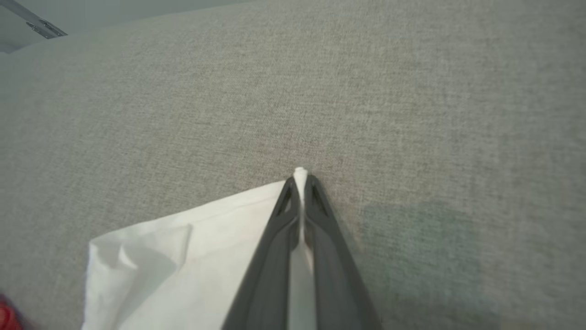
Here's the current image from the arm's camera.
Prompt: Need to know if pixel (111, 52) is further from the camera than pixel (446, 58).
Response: yes

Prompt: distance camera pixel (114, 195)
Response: The depth is 5.1 inches.

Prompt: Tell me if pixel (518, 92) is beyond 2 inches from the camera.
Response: yes

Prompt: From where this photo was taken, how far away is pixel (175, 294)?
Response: I'd estimate 3.7 inches.

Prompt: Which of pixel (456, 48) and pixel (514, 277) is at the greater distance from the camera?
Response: That would be pixel (456, 48).

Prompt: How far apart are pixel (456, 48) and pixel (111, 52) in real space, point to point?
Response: Best guess: 10.4 inches.

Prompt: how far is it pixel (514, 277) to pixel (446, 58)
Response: Estimated: 3.6 inches.

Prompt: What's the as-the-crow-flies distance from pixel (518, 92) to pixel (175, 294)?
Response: Somewhere around 6.6 inches.

